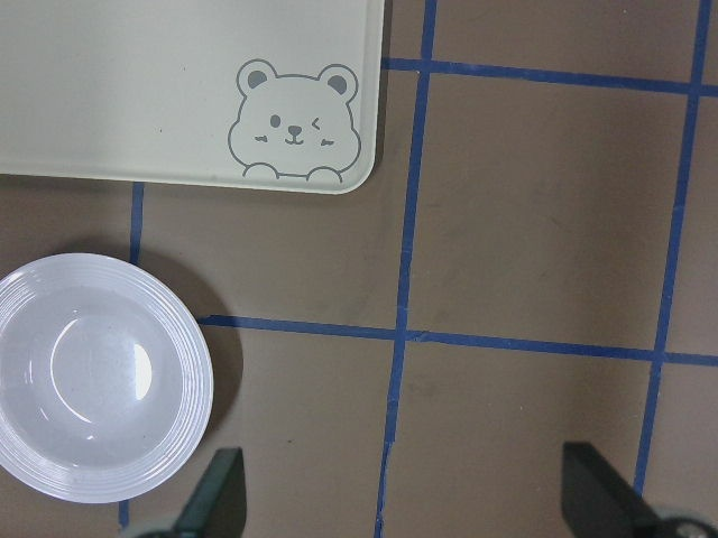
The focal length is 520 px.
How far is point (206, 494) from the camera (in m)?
0.120
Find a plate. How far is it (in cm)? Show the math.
Location: (101, 392)
Edge pixels: (107, 257), (107, 502)
Span in the image = 502 - 257 = 245 px
True span ≈ 21.9 cm
Distance from the camera = focal length · true span / span in the image = 520 · 21.9 / 245 = 46.5 cm
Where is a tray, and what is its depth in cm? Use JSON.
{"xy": [168, 79], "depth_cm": 44.9}
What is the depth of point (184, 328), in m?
0.444
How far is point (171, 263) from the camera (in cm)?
46.9
